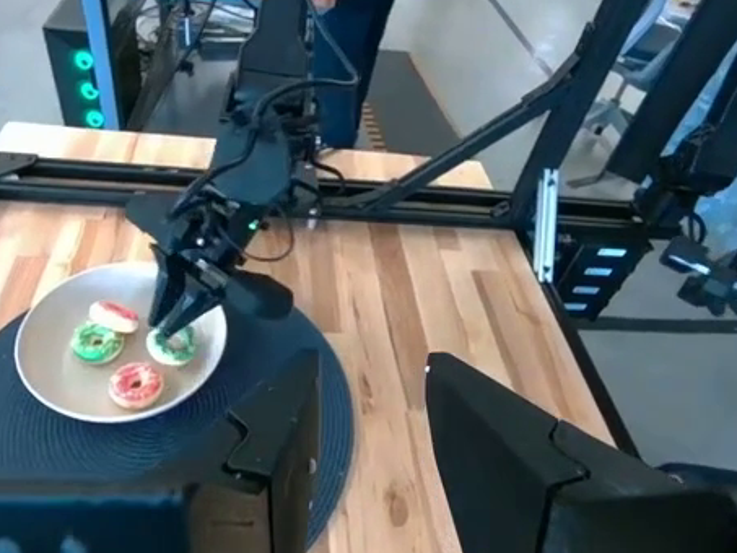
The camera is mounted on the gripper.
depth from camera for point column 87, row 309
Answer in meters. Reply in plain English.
Point column 87, row 309 lies at roughly 0.544 meters from the camera.
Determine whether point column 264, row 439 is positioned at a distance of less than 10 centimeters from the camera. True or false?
True
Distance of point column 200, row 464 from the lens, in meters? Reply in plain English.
Point column 200, row 464 is at a depth of 0.059 meters.
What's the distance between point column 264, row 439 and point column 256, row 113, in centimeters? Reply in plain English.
Going straight from point column 264, row 439 to point column 256, row 113 covers 37.7 centimeters.
